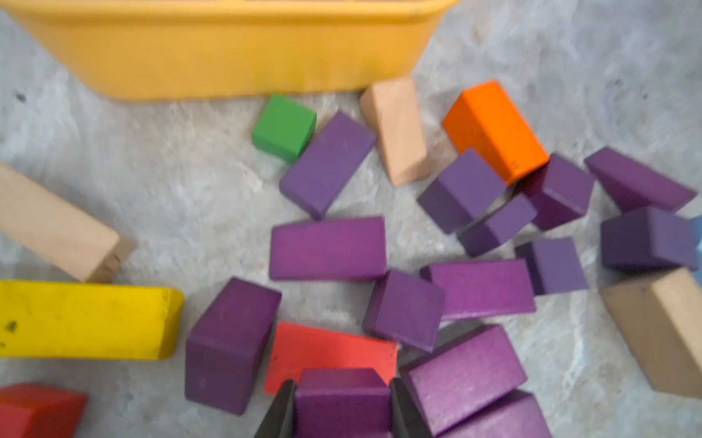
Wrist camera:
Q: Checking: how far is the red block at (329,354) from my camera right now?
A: 13 centimeters
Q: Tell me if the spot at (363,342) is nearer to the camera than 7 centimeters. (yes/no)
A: No
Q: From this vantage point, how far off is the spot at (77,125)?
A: 16 centimeters
